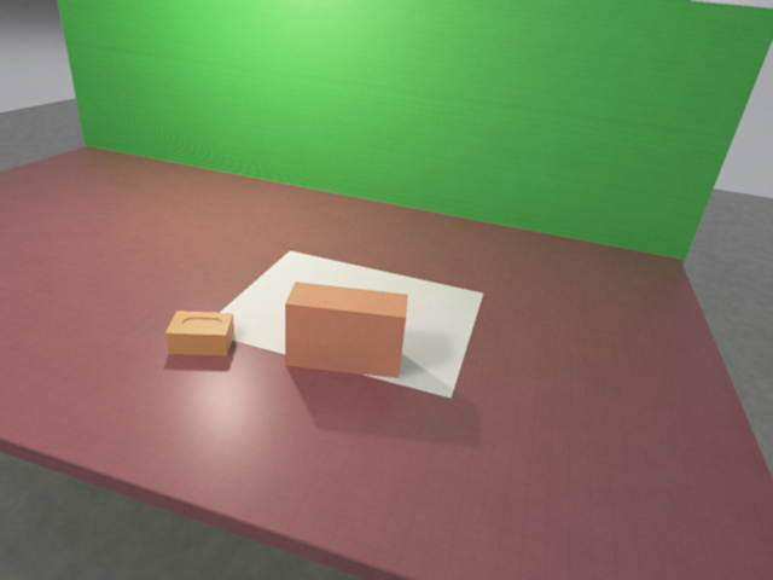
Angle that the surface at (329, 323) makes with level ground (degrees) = 90 degrees
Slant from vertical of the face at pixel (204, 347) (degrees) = 0 degrees
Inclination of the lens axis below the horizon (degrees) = 29 degrees
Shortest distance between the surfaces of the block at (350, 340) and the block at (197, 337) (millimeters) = 98 millimeters
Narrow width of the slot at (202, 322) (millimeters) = 33 millimeters
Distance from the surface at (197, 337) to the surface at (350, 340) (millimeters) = 248 millimeters
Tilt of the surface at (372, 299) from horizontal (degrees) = 0 degrees
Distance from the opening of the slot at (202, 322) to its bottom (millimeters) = 3 millimeters
